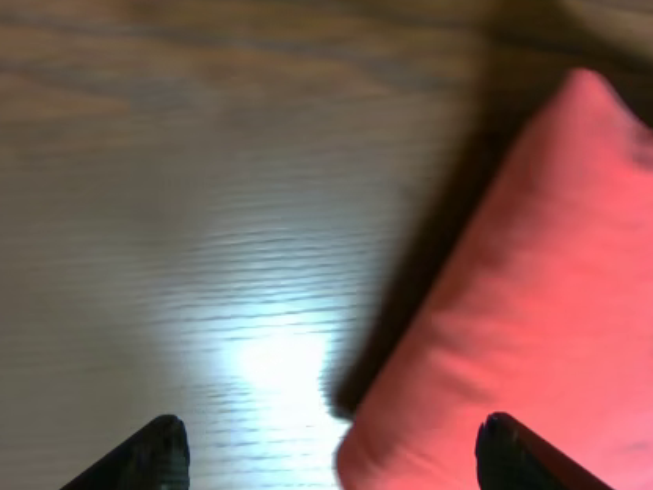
What's nearer the camera in this picture, point [580, 252] or point [292, 311]? Return JSON. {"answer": "point [580, 252]"}
I want to know how far point [349, 307] is from the camera. I need it in centimeters. Return JSON. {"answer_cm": 20.8}
By what amount is point [306, 338] deeper than point [313, 41] in centimeters? Return JSON. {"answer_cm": 3.6}
How far does point [580, 252] sit from point [313, 41] in centimeters? Return JSON. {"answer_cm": 11.5}
What depth would a depth sensor at the camera report for point [266, 256] in centimeters? Return JSON. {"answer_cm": 19.7}
